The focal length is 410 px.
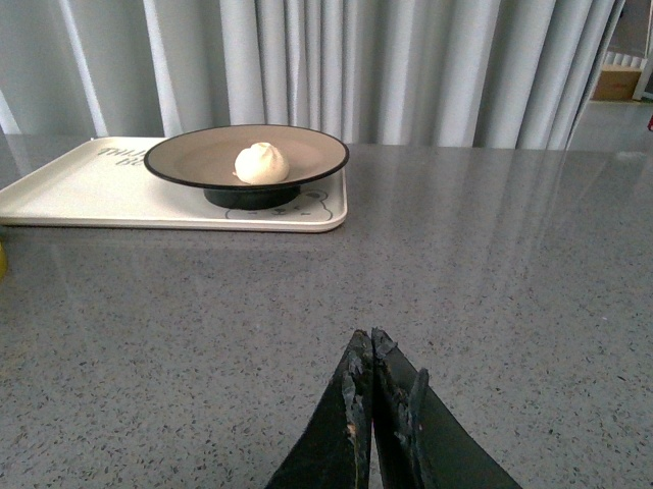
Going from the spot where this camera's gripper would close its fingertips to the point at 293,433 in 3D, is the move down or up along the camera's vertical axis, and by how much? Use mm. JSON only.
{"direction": "down", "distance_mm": 75}

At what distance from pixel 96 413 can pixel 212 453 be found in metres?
0.074

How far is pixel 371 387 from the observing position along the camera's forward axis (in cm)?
8.1

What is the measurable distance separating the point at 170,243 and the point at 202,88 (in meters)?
0.376

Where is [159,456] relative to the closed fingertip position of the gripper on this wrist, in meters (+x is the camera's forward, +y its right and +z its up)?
(0.102, -0.092, -0.082)

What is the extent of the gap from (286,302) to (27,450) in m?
0.173

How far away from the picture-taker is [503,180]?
546mm

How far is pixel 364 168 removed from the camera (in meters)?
0.574

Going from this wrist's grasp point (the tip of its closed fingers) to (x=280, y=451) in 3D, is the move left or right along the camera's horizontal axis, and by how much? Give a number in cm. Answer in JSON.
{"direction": "left", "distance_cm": 3.2}

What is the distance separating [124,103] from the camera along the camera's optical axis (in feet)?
2.154

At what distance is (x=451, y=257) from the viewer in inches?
14.72

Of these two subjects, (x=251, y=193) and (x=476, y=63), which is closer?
(x=251, y=193)

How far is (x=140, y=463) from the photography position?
20.0 centimetres

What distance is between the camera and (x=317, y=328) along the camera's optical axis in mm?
286

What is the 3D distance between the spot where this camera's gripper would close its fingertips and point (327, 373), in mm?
160

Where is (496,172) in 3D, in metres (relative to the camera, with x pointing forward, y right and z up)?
(0.573, 0.240, 0.109)

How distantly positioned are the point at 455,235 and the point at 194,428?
29.9cm

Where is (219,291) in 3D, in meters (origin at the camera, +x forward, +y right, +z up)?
(0.319, -0.084, -0.033)

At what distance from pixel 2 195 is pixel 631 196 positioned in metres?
0.747

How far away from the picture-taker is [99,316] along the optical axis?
0.961ft

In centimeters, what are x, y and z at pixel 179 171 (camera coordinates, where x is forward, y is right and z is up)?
(44.8, -16.4, 8.6)

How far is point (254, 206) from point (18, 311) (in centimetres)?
22.8

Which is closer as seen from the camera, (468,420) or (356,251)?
(468,420)

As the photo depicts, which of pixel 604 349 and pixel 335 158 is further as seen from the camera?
pixel 335 158

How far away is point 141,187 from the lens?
49.4 centimetres

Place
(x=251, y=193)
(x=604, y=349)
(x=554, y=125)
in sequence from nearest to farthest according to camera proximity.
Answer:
(x=604, y=349) → (x=251, y=193) → (x=554, y=125)

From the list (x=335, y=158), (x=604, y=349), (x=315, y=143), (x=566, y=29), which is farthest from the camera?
(x=566, y=29)
